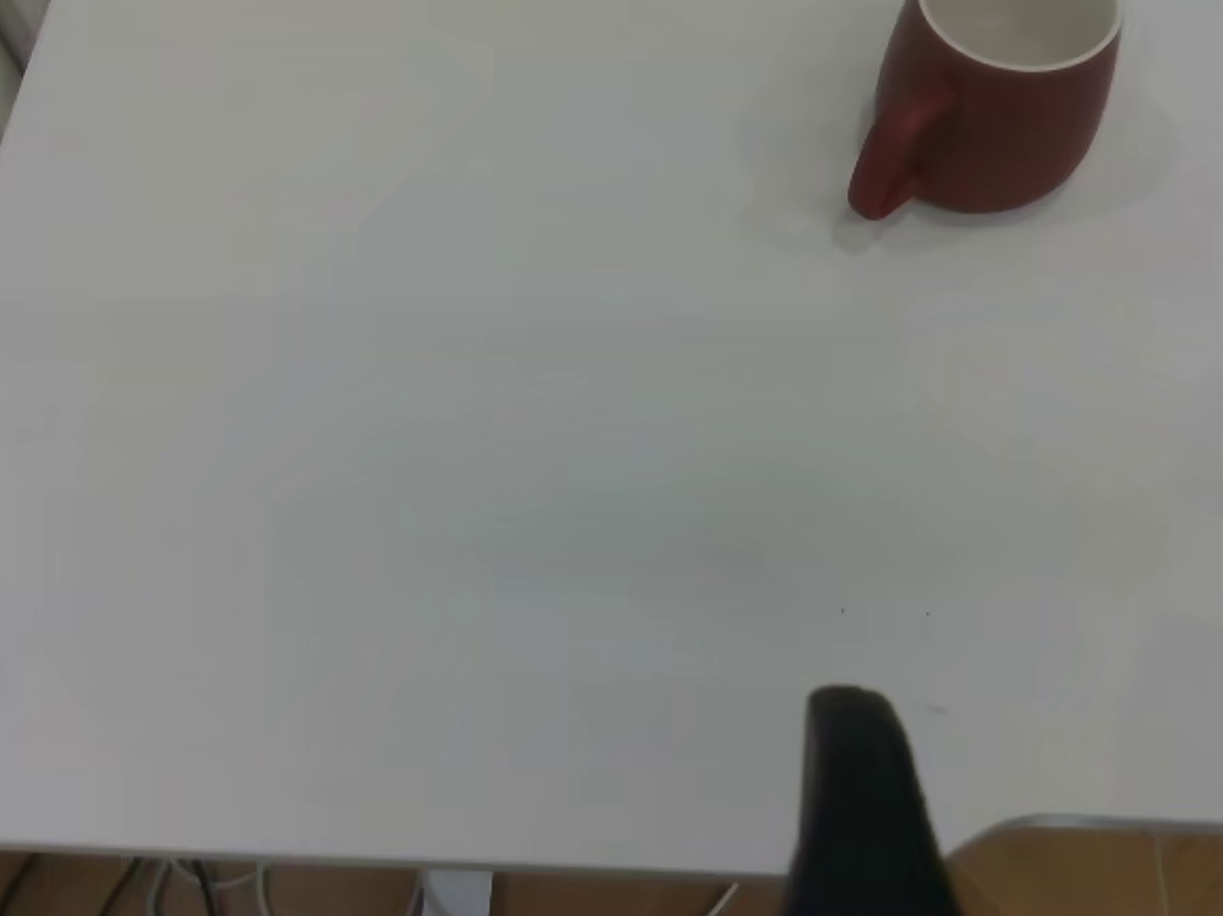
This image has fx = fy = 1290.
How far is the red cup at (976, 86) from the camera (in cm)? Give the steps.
Real size ~ 8.9 cm
Endpoints: (883, 61), (1098, 120)
Size in the image = sqrt((1098 - 883)**2 + (120 - 61)**2) = 223 px
Distance from the camera = focal length * real size / size in the image = 1290 * 8.9 / 223 = 51.5 cm
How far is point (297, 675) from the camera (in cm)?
47.9
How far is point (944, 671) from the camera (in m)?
0.48
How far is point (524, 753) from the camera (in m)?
0.47
